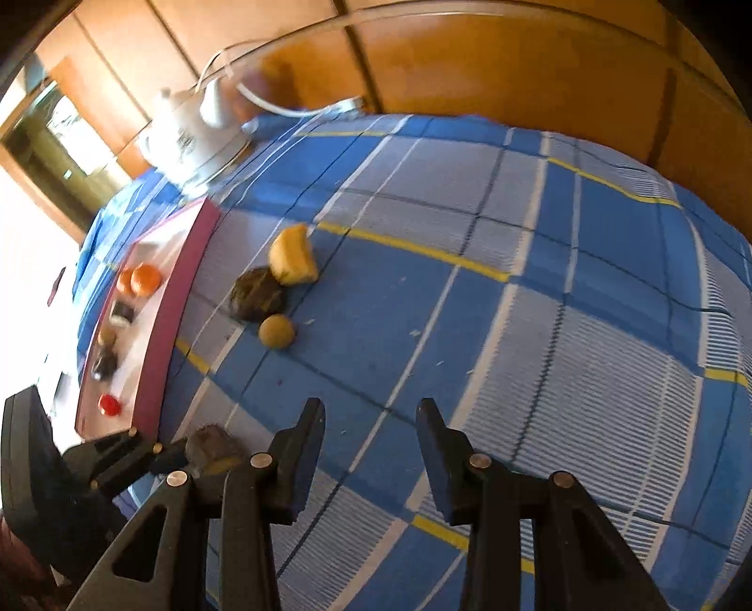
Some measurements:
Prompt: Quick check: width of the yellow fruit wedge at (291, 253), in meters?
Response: About 0.034 m

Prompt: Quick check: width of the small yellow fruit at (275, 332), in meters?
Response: About 0.024 m

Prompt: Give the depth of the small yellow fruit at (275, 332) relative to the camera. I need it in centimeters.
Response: About 18.6 cm

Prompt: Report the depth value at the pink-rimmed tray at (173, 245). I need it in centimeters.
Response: About 31.6 cm

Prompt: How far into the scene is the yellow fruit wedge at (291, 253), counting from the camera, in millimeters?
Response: About 196 mm

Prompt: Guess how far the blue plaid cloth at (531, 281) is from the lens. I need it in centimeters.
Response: About 16.9 cm

